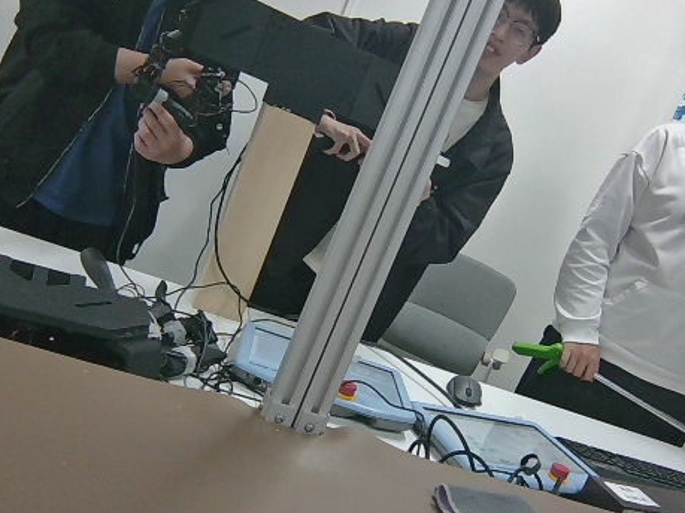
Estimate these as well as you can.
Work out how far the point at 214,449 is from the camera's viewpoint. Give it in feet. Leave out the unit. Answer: 2.0
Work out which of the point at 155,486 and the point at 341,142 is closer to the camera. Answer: point at 155,486
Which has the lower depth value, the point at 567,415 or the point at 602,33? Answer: point at 567,415
